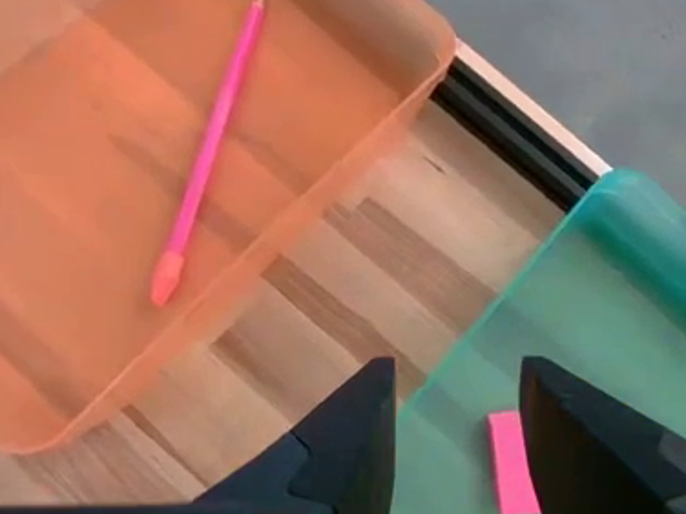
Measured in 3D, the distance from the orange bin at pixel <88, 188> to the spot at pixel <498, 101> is 220 mm.
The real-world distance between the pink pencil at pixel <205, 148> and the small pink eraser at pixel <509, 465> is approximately 223 mm.
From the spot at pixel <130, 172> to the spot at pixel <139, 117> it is 31 mm.
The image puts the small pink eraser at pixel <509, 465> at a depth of 280 mm.
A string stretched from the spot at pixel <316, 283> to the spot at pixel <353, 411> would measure 227 mm.
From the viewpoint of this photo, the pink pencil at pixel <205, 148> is 318 mm away.
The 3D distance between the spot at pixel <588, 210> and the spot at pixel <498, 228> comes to 49 mm.
